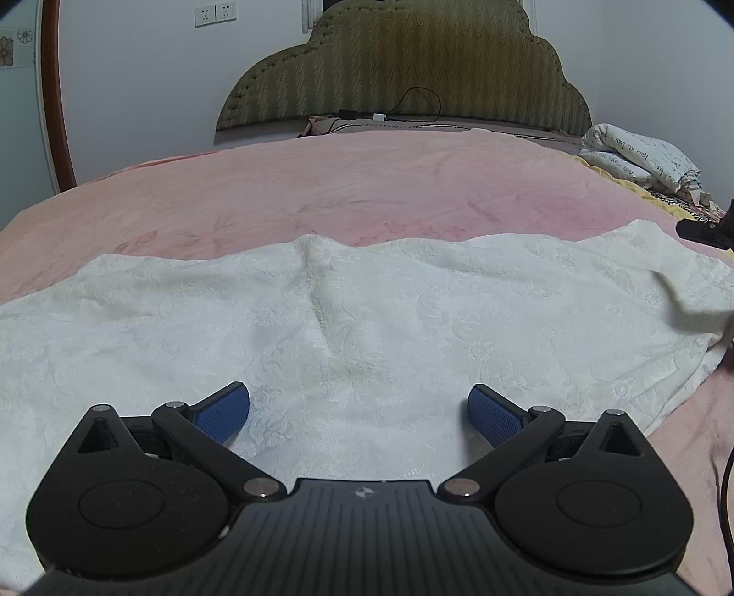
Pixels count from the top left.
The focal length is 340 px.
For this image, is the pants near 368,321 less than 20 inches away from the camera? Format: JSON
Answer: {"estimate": true}
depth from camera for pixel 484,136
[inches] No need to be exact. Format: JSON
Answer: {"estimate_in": 28}
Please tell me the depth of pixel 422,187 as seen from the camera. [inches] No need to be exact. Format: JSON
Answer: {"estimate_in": 15}
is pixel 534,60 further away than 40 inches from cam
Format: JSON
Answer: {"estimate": true}
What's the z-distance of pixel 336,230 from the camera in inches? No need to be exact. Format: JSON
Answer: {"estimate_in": 11}
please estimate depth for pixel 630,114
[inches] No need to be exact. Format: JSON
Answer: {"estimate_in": 57}
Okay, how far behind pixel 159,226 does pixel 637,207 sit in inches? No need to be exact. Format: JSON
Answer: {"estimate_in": 4}
